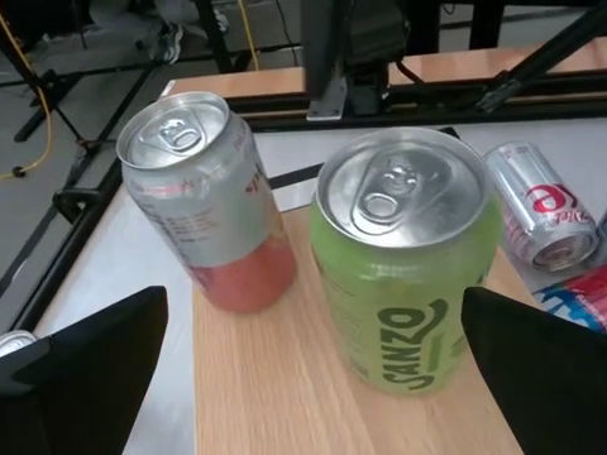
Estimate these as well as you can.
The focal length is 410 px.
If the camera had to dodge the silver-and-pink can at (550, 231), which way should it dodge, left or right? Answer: left
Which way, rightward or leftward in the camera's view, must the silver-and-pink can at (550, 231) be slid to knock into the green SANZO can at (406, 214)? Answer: leftward
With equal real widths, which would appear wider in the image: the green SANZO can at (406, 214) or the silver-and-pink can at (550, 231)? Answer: the green SANZO can
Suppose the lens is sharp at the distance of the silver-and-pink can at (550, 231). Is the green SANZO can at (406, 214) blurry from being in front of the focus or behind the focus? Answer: in front of the focus
